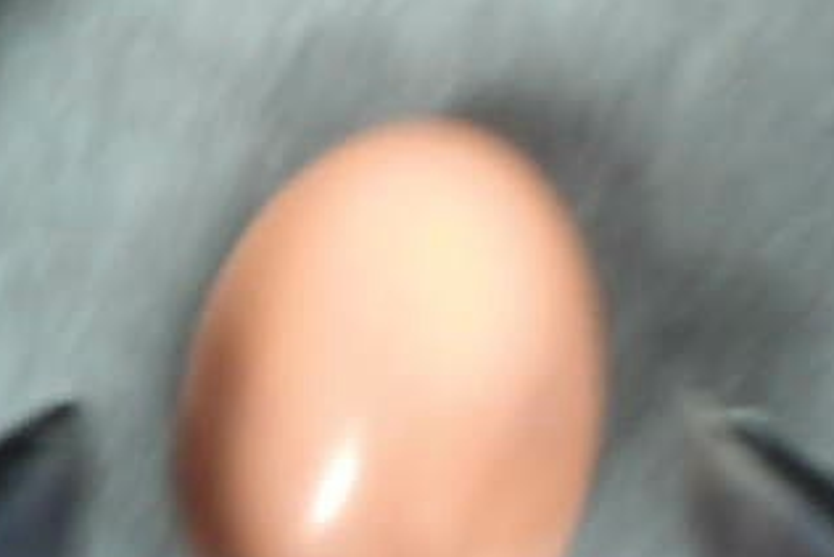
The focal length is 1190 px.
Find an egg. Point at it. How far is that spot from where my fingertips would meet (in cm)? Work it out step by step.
Where the fingertips would meet: pixel (408, 431), depth ~ 13.4 cm
Egg: pixel (391, 415), depth ~ 11.2 cm
Forward = object depth - fingertip depth = 11.2 - 13.4 = -2.2 cm
Right of the fingertips ~ -0.2 cm
Down from the fingertips ~ -0.6 cm
Total distance = sqrt(forward**2 + right**2 + down**2) = sqrt((-2.2)**2 + (-0.2)**2 + (-0.6)**2) = 2.3 cm
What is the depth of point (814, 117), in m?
0.148
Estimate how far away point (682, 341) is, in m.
0.146
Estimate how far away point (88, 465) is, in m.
0.129
